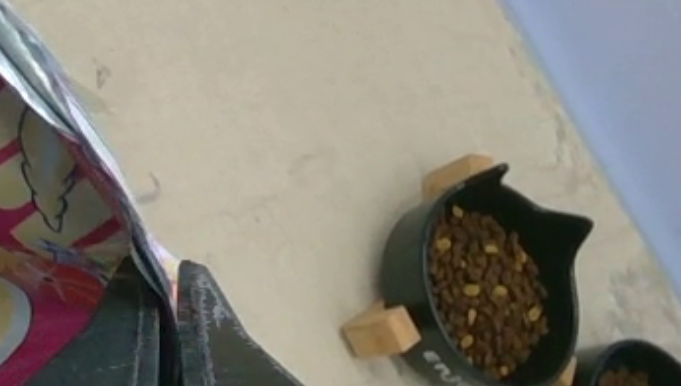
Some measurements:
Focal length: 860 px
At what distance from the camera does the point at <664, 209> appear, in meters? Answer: 0.730 m
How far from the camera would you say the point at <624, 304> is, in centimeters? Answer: 68.1 cm
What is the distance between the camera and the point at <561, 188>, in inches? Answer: 26.7 in
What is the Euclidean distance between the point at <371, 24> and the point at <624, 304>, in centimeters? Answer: 28.3 cm
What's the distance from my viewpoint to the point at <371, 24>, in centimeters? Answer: 60.4 cm
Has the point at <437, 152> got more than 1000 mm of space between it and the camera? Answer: no
